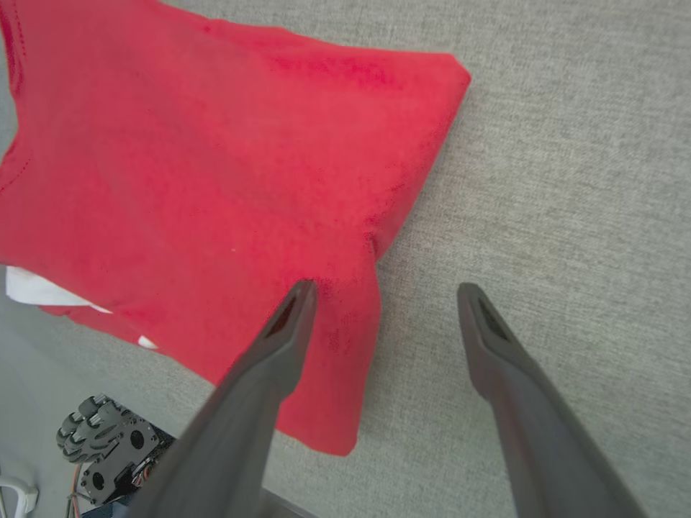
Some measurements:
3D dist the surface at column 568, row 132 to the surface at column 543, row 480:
0.112m
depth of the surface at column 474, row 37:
0.128m
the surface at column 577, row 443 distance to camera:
0.057m
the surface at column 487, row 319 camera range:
0.088m
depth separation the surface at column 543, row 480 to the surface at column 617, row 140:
0.056m
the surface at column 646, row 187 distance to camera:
0.109m
